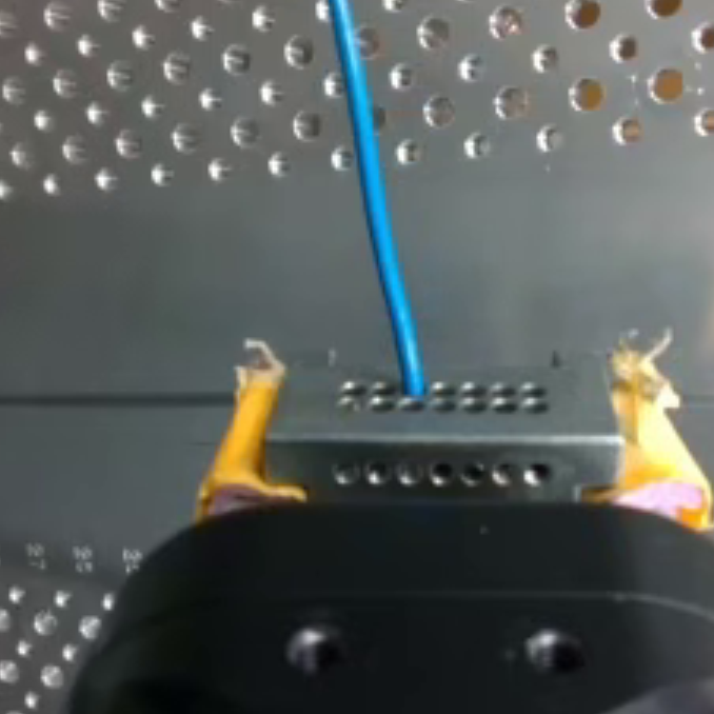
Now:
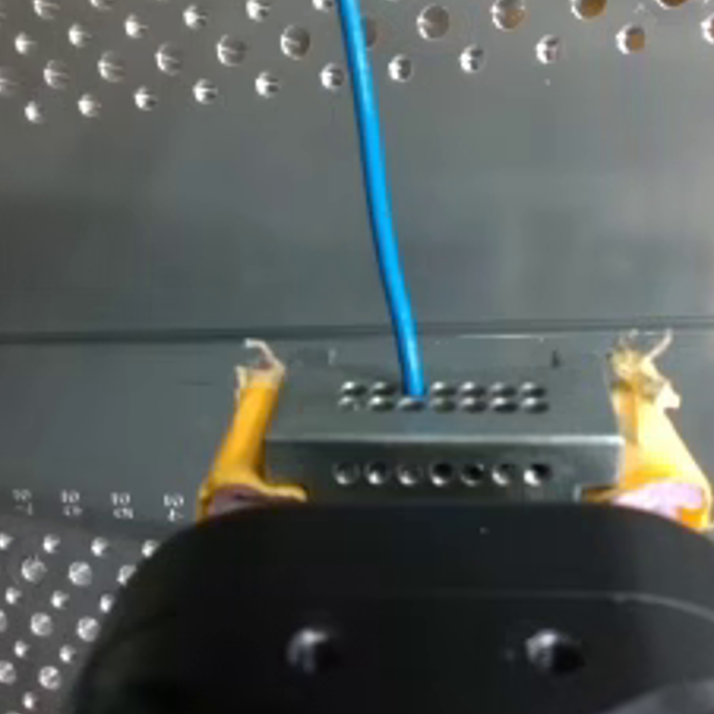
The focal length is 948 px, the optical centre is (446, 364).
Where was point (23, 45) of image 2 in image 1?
[43, 122]
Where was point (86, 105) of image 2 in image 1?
[104, 180]
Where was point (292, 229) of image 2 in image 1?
[303, 300]
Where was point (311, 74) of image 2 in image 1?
[322, 156]
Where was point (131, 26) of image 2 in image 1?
[148, 107]
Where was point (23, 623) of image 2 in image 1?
[34, 675]
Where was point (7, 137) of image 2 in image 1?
[26, 208]
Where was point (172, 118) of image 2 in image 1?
[187, 193]
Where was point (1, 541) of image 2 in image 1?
[14, 595]
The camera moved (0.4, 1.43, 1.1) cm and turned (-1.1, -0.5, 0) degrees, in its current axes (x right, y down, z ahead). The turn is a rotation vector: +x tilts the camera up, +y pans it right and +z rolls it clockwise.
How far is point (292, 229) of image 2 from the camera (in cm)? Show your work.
Match in image 1: (303, 300)
Lens distortion: small
Without the rotation = (303, 300) rotated by (1.1, 0.5, 0) degrees = (311, 282)
Parallax in y = 282 - 229 = 53 px
Pixels from centre = 282 - 364 = -82 px
Depth = (focal length * move down - pixels from centre * move ahead) / parallax = (948 * 1.43 - (-82) * 1.1) / 53 = (1355.64 - (-90.2)) / 53 = 1445.84 / 53 = 27.3 cm
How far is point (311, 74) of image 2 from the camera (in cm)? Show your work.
Match in image 1: (322, 156)
Lens distortion: small
Without the rotation = (322, 156) rotated by (1.1, 0.5, 0) degrees = (330, 137)
Parallax in y = 137 - 74 = 63 px
Pixels from centre = 137 - 364 = -227 px
Depth = (focal length * move down - pixels from centre * move ahead) / parallax = (948 * 1.43 - (-227) * 1.1) / 63 = (1355.64 - (-249.7)) / 63 = 1605.34 / 63 = 25.5 cm
